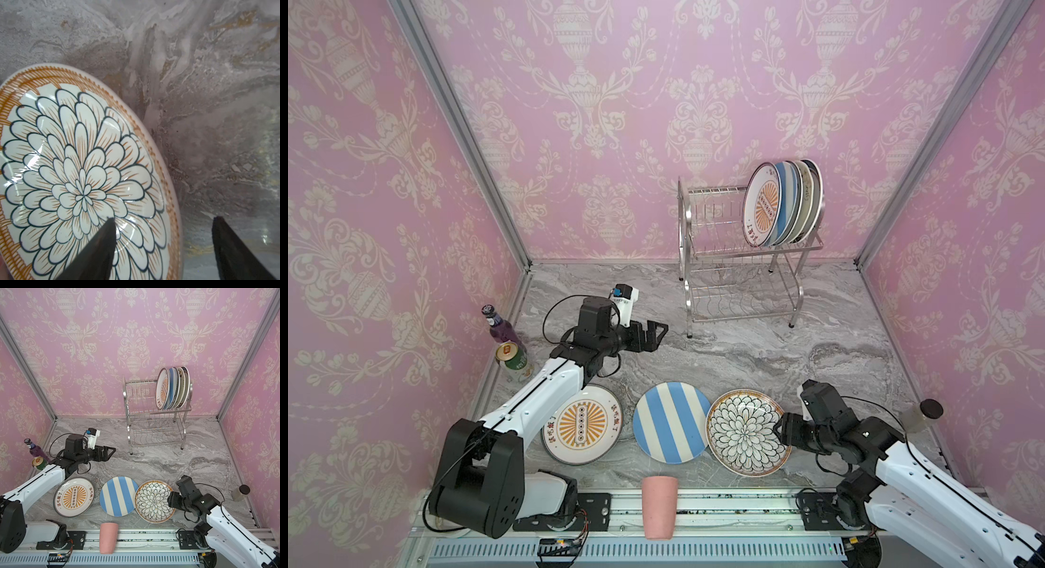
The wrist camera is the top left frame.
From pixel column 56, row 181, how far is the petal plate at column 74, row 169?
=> 1.2 inches
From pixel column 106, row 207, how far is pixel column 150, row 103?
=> 3.8 inches
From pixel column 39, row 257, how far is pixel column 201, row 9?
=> 9.9 inches
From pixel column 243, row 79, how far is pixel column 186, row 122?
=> 1.7 inches
